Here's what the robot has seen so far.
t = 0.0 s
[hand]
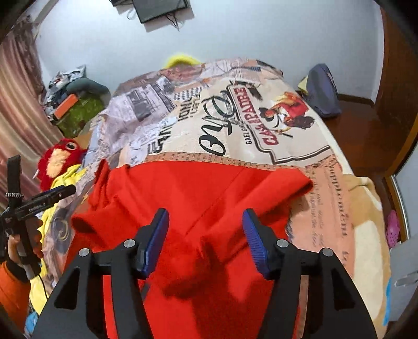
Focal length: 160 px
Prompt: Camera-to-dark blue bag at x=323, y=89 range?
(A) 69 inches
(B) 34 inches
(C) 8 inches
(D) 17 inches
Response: B

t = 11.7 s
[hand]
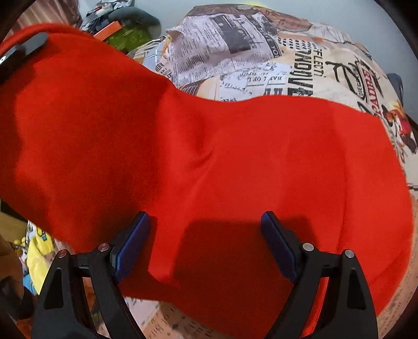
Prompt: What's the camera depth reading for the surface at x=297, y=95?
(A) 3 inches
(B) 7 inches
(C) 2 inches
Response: B

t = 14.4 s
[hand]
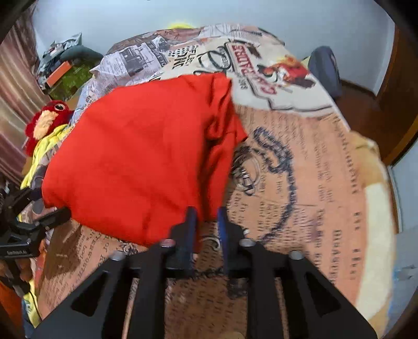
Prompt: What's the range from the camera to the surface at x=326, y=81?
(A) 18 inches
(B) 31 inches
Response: B

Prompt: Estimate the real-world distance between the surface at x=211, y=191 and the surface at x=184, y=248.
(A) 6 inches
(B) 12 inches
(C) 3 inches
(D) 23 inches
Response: C

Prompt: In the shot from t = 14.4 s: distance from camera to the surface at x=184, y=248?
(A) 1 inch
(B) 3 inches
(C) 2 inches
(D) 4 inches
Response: B

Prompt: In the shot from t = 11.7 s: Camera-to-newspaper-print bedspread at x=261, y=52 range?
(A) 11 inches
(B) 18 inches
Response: A

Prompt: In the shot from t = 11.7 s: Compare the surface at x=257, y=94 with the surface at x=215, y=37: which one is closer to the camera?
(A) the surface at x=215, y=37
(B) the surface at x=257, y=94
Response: B

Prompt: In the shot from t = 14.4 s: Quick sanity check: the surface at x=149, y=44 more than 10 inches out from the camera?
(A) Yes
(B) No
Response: A

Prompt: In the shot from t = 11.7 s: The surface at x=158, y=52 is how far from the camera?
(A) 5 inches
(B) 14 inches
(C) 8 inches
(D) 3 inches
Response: B

